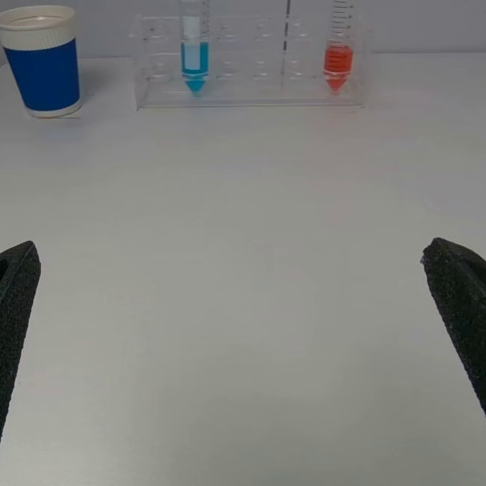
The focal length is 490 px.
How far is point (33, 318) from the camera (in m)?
0.297
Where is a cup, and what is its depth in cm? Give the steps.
Position in the image: (37, 27)
Endpoints: (9, 63), (77, 59)
Size in pixels = √((77 - 9)² + (63 - 59)²) = 68 px
Physical size ≈ 6.5 cm
Distance = focal length · physical size / size in pixels = 490 · 6.5 / 68 = 46.8 cm
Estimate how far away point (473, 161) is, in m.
0.426
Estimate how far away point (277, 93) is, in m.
0.524
